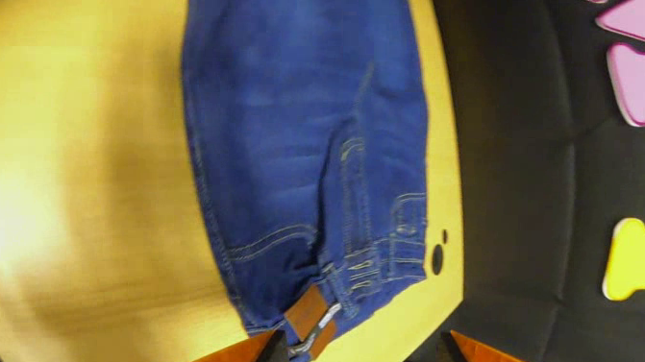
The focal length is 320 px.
### What is the depth value of the point at (128, 350), in millimetres?
Approx. 116 millimetres

### With the point at (354, 7) as zero, what's the depth of the point at (524, 37), in millimetres?
Approx. 106 millimetres

### depth of the point at (117, 275)
[millimetres]
Approx. 125 millimetres

